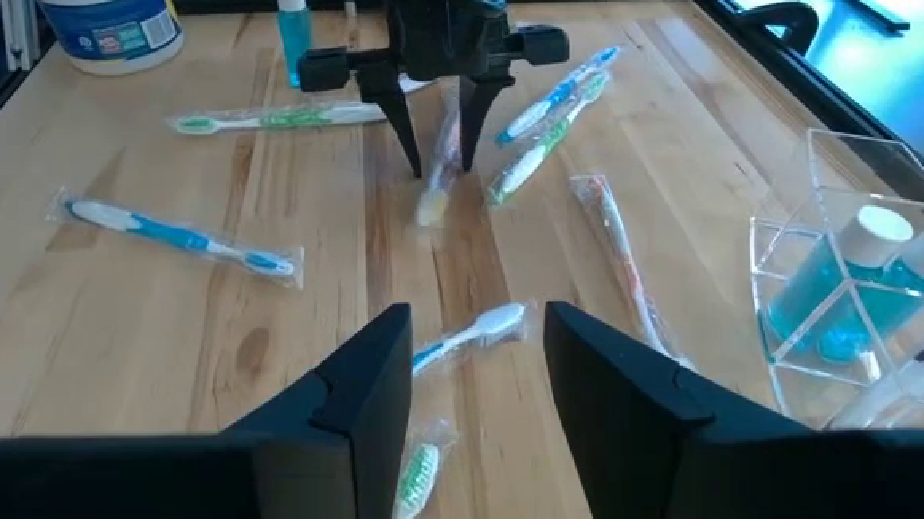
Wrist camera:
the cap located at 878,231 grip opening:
3cm.
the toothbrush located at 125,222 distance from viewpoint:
35cm.
